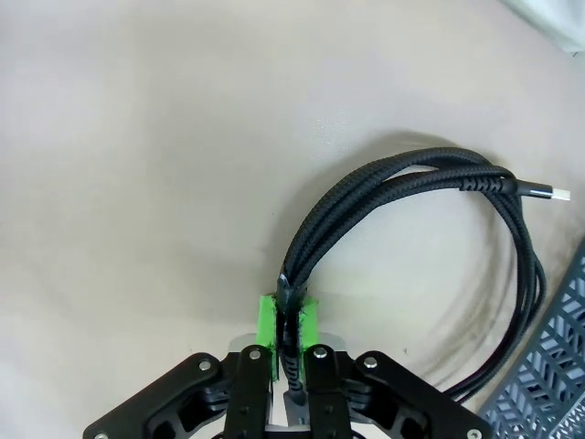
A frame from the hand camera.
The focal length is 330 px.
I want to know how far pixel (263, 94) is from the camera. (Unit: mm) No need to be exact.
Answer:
127
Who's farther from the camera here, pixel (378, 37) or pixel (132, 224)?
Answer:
pixel (132, 224)
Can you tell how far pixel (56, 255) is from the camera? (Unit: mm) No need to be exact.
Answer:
143
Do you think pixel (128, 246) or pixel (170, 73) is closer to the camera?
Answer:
pixel (170, 73)
